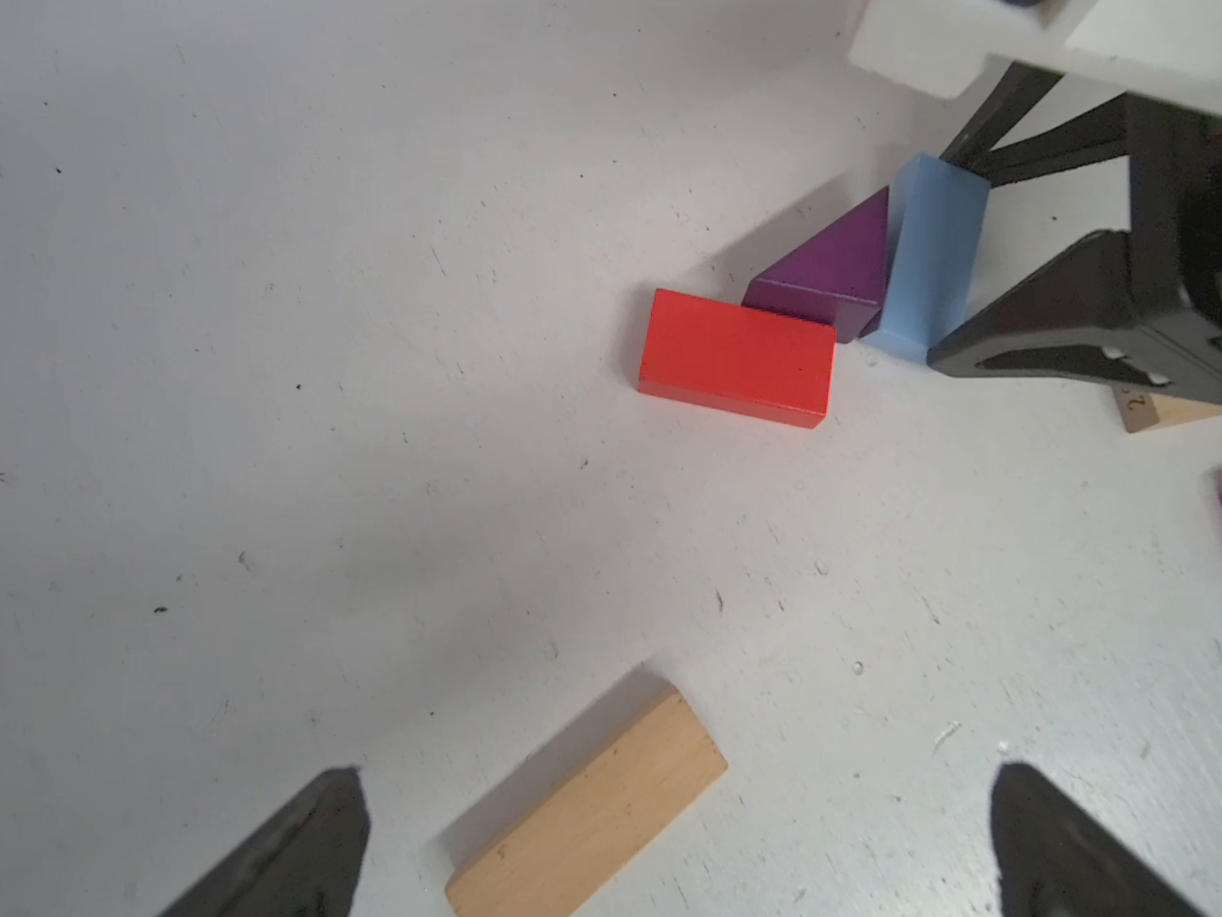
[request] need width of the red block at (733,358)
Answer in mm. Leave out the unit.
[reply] 31
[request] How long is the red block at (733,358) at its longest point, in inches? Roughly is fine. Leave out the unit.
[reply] 2
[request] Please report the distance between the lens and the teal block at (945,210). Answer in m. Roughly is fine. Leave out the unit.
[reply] 0.21
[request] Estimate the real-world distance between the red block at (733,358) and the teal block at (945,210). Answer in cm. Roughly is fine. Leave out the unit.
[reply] 9
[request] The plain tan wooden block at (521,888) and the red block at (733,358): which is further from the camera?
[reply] red block
